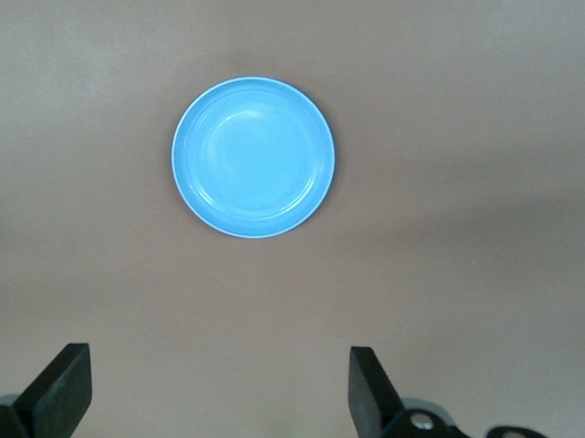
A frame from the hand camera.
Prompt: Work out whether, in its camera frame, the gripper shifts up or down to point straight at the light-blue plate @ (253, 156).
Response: up

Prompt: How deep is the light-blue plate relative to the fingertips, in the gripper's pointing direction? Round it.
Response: 0.40 m

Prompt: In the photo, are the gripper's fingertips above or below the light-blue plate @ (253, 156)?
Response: below

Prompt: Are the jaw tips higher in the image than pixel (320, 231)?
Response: no

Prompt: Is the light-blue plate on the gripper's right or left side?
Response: right

